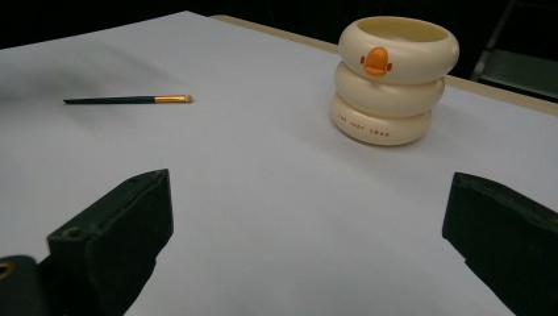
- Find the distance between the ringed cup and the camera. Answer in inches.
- approx. 9.2 inches
